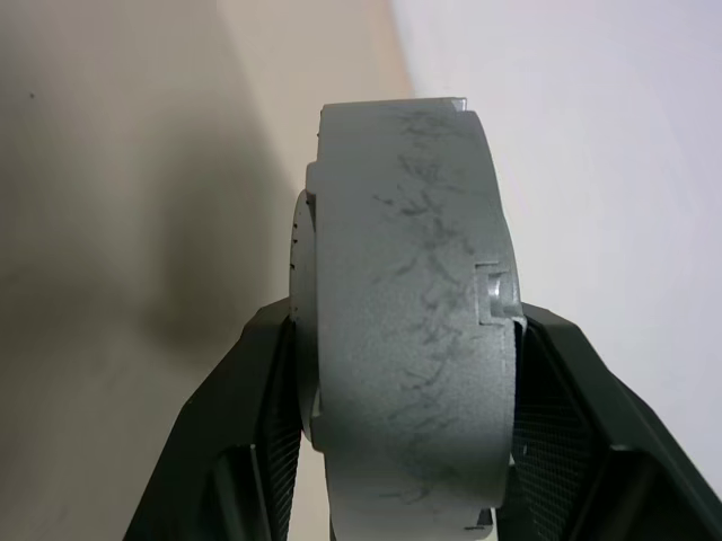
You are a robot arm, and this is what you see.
Is the separation between the casing at [406, 306] and the camera under 4 centimeters? no
In this picture, how far from the camera is the point at [509, 418]? Somewhere near 6.7 centimeters.
Roughly how far is the casing at [406, 306] from the point at [509, 418] in the actual scene? Around 2.3 centimeters, point to point.
